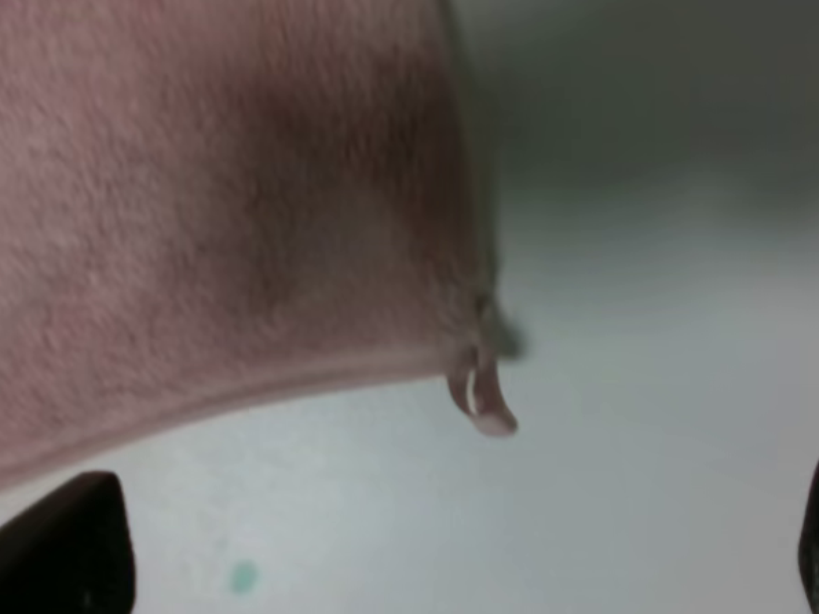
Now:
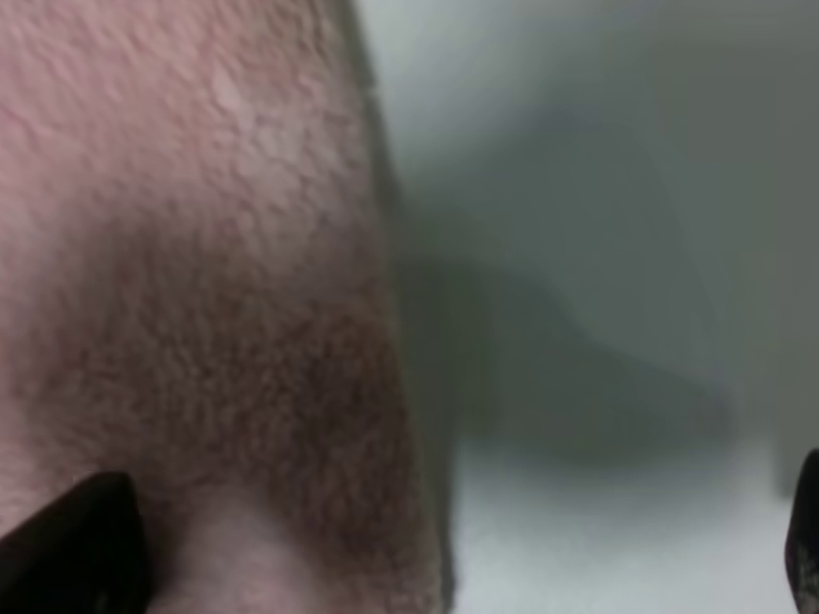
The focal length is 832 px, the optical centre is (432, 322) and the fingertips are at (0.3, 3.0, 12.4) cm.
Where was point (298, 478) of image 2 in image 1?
[393, 164]
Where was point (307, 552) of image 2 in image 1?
[400, 218]
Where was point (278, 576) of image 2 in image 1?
[381, 240]
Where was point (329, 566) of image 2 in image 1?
[415, 226]
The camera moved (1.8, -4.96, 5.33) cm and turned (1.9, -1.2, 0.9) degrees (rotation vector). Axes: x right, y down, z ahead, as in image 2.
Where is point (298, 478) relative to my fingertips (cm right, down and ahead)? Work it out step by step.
Match in image 1: (393, 164)
Lens distortion: small
With the camera's turn undone = (393, 164) rotated by (-1.9, 1.2, -0.9) degrees = (408, 193)
Shift in y = 193 - 478 = -285 px
Pixels from centre = 193 - 322 = -129 px
Depth = (focal length * move down - pixels from centre * move ahead) / shift = (832 * (-4.96) - (-129) * 5.33) / (-285) = (-4126.72 - (-687.57)) / (-285) = -3439.15 / (-285) = 12.1 cm
Right of the camera = (x - centre x) * depth / focal length = (298 - 432) * 12.1 / 832 = -1.9 cm
Down from the camera = (y - centre y) * depth / focal length = (478 - 322) * 12.1 / 832 = 2.3 cm
From the fingertips = (right, down, depth) - fingertips = (-1.9, 2.3, 12.1) - (0.3, 3.0, 12.4) = (-2.2, -0.7, -0.3) cm
If I closed now, would that point be between the fingertips? maybe
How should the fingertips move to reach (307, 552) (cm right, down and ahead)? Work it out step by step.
Match in image 1: (400, 218)
Lens distortion: small
With the camera's turn undone = (400, 218) rotated by (-1.9, 1.2, -0.9) degrees = (416, 246)
Shift in y = 246 - 552 = -306 px
Pixels from centre = 246 - 322 = -76 px
Depth = (focal length * move down - pixels from centre * move ahead) / shift = (832 * (-4.96) - (-76) * 5.33) / (-306) = (-4126.72 - (-405.08)) / (-306) = -3721.64 / (-306) = 12.2 cm
Right of the camera = (x - centre x) * depth / focal length = (307 - 432) * 12.2 / 832 = -1.8 cm
Down from the camera = (y - centre y) * depth / focal length = (552 - 322) * 12.2 / 832 = 3.4 cm
From the fingertips = (right, down, depth) - fingertips = (-1.8, 3.4, 12.2) - (0.3, 3.0, 12.4) = (-2.1, 0.4, -0.2) cm
If I closed now, would that point be between the fingertips? maybe
